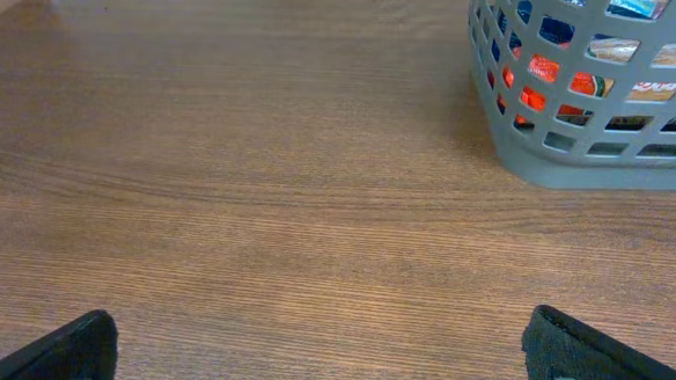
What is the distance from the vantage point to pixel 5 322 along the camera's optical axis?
0.23m

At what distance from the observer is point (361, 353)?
0.21m

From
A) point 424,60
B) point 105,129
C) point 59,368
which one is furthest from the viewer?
point 424,60

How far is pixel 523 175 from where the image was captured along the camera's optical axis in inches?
11.42

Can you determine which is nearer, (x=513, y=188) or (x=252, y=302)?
(x=252, y=302)

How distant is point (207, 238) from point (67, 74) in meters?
0.31

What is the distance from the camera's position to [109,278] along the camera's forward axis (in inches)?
9.69

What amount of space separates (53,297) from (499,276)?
287 mm

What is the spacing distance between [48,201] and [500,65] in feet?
1.18

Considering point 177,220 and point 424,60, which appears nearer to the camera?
point 177,220

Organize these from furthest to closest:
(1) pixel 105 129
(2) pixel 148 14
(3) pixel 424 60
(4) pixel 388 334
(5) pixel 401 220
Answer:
1. (2) pixel 148 14
2. (3) pixel 424 60
3. (1) pixel 105 129
4. (5) pixel 401 220
5. (4) pixel 388 334

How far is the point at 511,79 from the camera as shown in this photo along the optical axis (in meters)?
0.26

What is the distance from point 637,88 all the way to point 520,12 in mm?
78

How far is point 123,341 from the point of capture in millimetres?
79

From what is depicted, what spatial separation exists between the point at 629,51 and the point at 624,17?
0.02 m

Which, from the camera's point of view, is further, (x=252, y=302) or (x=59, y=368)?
(x=252, y=302)

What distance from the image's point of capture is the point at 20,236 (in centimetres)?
27.1

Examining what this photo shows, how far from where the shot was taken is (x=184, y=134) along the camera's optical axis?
34.3 centimetres

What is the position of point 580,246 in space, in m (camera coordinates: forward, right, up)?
(0.251, 0.163, -0.038)

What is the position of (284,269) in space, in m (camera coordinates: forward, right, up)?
(0.247, -0.035, -0.052)

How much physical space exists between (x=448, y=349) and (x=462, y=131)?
0.19 m

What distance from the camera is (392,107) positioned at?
0.36 metres

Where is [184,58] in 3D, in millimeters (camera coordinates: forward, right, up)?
(434, -177, 152)
